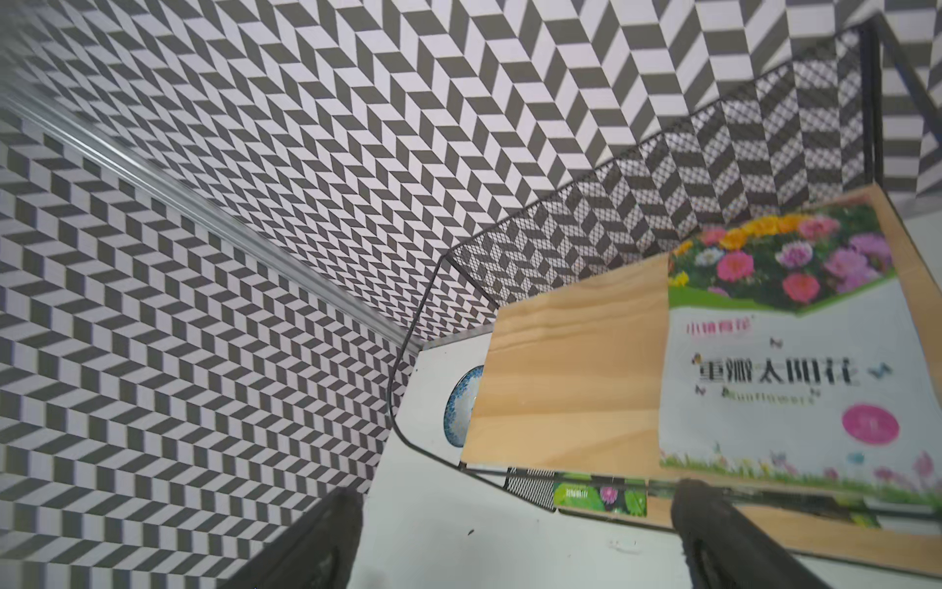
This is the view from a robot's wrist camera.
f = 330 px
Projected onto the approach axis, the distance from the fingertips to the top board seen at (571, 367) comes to 0.13 meters.
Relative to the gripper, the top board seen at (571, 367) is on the right.
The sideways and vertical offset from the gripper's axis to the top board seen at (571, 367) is 0.06 meters to the right and 0.06 meters down.
